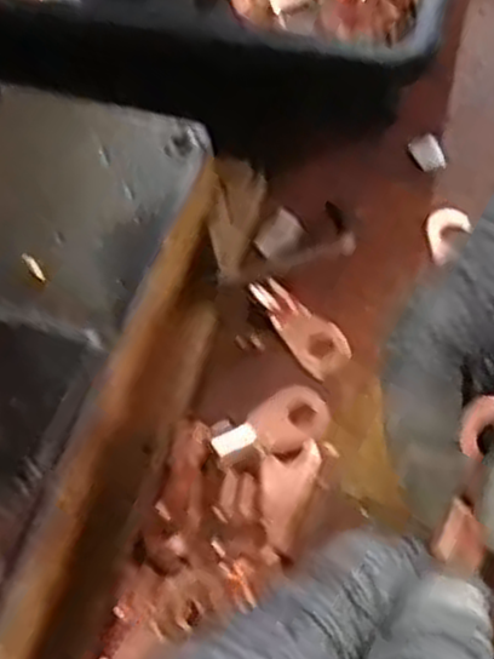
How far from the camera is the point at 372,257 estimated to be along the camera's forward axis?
14.06 inches

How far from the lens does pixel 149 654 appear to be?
298 millimetres

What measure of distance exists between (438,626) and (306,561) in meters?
0.120

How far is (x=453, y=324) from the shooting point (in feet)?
0.750

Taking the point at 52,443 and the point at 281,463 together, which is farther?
the point at 281,463

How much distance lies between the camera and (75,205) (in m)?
0.279

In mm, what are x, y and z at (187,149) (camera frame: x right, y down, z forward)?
(-18, -55, 286)

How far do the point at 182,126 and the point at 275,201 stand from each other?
8.7 centimetres

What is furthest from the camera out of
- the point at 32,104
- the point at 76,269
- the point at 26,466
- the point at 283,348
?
the point at 283,348

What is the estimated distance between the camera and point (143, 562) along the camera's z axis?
31.6 cm

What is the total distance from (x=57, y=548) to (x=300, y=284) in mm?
140

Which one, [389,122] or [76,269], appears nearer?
[76,269]

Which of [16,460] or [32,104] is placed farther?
[32,104]

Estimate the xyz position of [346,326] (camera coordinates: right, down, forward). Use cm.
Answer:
(3.7, -0.1, 34.8)

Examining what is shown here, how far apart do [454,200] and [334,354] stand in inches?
3.18

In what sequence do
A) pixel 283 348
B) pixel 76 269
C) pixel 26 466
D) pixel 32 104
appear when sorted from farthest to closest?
pixel 283 348 → pixel 32 104 → pixel 76 269 → pixel 26 466

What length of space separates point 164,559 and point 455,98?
0.215m

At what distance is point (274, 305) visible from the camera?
13.75 inches

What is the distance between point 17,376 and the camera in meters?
0.250

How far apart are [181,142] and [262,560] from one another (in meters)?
0.134

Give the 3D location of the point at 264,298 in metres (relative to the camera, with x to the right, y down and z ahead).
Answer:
(0.007, -0.012, 0.350)

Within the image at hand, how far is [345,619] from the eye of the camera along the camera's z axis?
20.1cm

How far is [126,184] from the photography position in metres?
0.280
